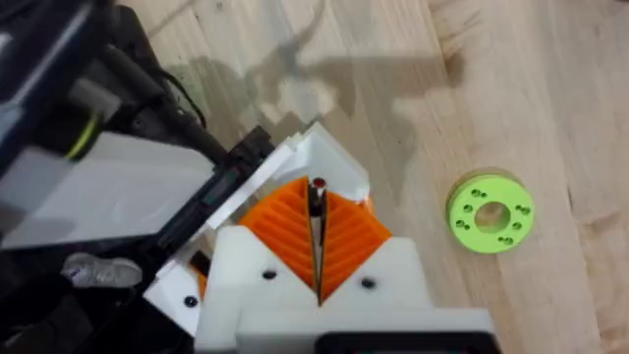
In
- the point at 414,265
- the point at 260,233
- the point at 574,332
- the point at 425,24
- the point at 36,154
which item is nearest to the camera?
the point at 36,154

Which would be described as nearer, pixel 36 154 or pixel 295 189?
pixel 36 154

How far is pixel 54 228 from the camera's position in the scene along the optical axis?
14.7 cm

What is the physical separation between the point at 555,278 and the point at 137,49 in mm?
538

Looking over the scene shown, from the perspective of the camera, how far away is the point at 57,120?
98mm

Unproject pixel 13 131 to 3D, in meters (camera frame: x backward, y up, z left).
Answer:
(-0.089, 0.010, 0.076)

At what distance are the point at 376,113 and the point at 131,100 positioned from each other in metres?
0.251

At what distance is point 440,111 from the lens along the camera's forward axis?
0.382 metres

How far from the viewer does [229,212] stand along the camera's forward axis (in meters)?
0.215

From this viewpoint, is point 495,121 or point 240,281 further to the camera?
point 495,121

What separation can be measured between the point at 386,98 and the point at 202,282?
0.835 feet

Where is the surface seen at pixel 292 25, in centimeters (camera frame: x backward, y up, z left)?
(-37.0, 15.1, 2.7)

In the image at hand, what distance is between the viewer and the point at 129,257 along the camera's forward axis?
9.06 inches

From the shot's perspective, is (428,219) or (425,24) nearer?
(425,24)

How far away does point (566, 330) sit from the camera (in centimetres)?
44.1

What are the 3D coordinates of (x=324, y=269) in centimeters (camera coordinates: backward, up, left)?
(-14.4, -3.9, -0.2)

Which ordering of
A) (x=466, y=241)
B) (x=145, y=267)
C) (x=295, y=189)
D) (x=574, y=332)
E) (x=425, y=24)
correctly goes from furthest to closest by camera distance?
(x=574, y=332), (x=466, y=241), (x=425, y=24), (x=145, y=267), (x=295, y=189)

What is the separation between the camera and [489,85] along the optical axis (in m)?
0.372

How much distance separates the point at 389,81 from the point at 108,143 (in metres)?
0.294

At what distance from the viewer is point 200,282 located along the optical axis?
250 mm

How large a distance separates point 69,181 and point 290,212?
89 millimetres

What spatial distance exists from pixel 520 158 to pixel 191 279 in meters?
0.349

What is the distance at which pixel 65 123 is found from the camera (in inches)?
3.92
